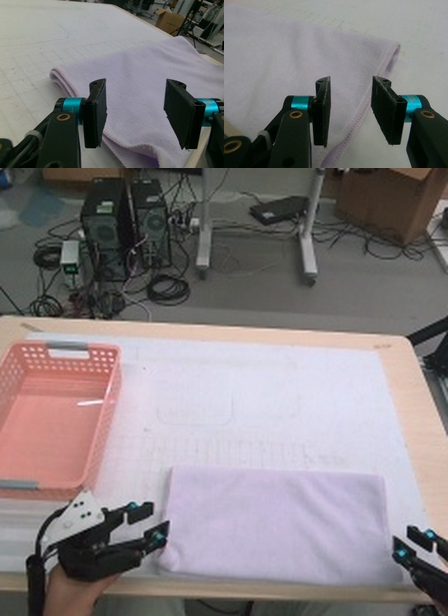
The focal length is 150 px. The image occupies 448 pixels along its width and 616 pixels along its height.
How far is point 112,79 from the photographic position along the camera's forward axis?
0.234 m

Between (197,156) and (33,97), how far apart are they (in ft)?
0.642

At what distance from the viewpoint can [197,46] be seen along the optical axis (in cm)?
270.9

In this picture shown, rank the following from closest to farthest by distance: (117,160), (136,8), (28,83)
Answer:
(117,160) → (28,83) → (136,8)

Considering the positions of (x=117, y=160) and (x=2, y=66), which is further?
(x=2, y=66)

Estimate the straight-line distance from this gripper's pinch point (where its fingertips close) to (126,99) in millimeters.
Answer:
100

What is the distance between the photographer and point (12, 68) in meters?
0.202

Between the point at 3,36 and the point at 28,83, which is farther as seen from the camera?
the point at 3,36

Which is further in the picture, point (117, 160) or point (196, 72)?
point (196, 72)

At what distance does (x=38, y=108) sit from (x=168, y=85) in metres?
0.136

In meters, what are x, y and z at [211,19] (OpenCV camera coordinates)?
(1.967, -1.287, 2.879)

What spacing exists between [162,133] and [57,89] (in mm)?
140

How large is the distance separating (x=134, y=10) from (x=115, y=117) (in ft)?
11.364

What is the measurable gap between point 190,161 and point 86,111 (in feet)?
0.480

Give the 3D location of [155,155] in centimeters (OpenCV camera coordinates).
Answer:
(3.5, 5.7, 11.8)

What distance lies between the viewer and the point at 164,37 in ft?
1.589

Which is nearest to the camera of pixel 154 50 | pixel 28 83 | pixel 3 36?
pixel 28 83

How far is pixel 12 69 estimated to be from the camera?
20.1 centimetres

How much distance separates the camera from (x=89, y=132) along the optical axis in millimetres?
75

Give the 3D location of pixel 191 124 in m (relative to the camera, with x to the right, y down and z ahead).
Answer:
(0.038, 0.019, 0.070)

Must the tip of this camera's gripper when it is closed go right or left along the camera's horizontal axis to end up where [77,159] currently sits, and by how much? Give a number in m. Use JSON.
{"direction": "left", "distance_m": 0.028}

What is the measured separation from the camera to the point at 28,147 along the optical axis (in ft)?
0.200

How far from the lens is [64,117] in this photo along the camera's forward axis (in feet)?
0.226

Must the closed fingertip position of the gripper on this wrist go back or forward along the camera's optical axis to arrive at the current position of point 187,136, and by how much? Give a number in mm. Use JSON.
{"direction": "back", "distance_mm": 41}

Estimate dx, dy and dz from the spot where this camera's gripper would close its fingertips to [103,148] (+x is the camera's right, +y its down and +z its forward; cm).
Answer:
(-2.5, 5.4, 3.1)

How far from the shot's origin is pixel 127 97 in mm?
215

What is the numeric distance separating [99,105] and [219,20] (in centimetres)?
370.2
